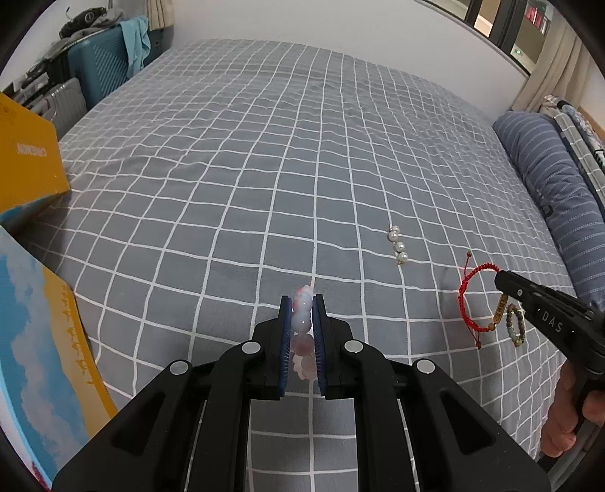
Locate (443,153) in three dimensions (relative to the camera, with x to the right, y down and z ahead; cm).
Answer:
(35.0, -23.3, 45.8)

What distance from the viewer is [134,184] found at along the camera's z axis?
248 mm

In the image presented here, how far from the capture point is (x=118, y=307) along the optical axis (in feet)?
0.528

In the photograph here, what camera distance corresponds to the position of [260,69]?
1.764 feet

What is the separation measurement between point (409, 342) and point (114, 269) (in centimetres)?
30.1

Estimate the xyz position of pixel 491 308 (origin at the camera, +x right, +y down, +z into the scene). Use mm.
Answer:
(258, 80, 228)

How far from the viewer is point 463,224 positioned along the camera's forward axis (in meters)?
0.317

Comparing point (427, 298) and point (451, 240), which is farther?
point (451, 240)

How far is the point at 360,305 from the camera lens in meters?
0.209

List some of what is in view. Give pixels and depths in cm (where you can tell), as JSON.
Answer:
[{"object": "grey checked bedspread", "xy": [265, 170], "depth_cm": 29.6}, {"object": "blue-and-yellow box lid", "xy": [34, 360]}, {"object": "pink bead bracelet", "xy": [303, 322]}, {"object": "yellow box", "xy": [27, 159]}]

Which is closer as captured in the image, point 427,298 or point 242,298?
point 242,298

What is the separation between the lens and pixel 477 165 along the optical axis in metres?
0.486

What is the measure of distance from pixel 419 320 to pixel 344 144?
12.13 inches

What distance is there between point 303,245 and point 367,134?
318mm

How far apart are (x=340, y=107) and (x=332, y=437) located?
1.945ft

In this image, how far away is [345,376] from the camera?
6.6cm

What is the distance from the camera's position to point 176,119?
0.353 m

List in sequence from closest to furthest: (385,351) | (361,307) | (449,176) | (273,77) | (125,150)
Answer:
(385,351) < (361,307) < (125,150) < (449,176) < (273,77)
